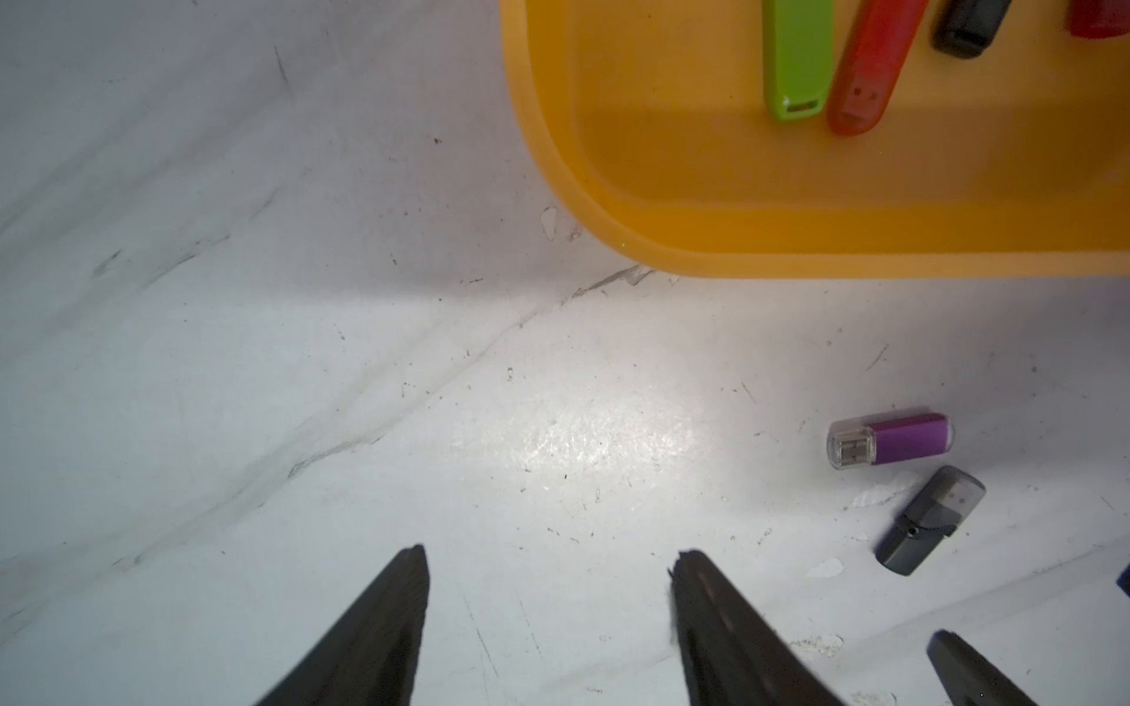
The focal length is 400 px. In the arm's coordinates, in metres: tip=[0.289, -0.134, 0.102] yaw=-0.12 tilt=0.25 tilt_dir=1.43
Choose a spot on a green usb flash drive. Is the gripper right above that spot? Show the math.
Green usb flash drive: at (786, 82)
Spot straight below the gripper: (557, 423)
Gap right in the picture: about 0.078 m
Gap up in the picture: about 0.121 m
Picture right, in the arm's axes = (cos(yaw), sin(yaw)) = (cos(-0.12), sin(-0.12)) = (0.993, -0.120)
Picture up, in the arm's axes = (-sin(yaw), cos(yaw)) = (0.120, 0.993)
Move = gap right * picture right + gap up * picture up = 0.078 * (0.993, -0.120) + 0.121 * (0.120, 0.993) = (0.092, 0.111) m
New position = tip + move = (0.289, -0.134) + (0.092, 0.111) = (0.381, -0.023) m
Length of the move = sqrt(0.092^2 + 0.111^2) = 0.144 m
Lined up (within 0.02 m)? 0.144 >= 0.02, so no
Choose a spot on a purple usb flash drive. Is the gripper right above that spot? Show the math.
Purple usb flash drive: at (912, 437)
Spot straight below the gripper: (557, 423)
Gap right in the picture: about 0.154 m
Gap up in the picture: about -0.005 m
Picture right, in the arm's axes = (cos(yaw), sin(yaw)) = (cos(-0.12), sin(-0.12)) = (0.993, -0.120)
Picture up, in the arm's axes = (-sin(yaw), cos(yaw)) = (0.120, 0.993)
Move = gap right * picture right + gap up * picture up = 0.154 * (0.993, -0.120) + (-0.005) * (0.120, 0.993) = (0.152, -0.023) m
New position = tip + move = (0.289, -0.134) + (0.152, -0.023) = (0.441, -0.157) m
Length of the move = sqrt(0.152^2 + (-0.023)^2) = 0.154 m
Lined up (within 0.02 m)? 0.154 >= 0.02, so no
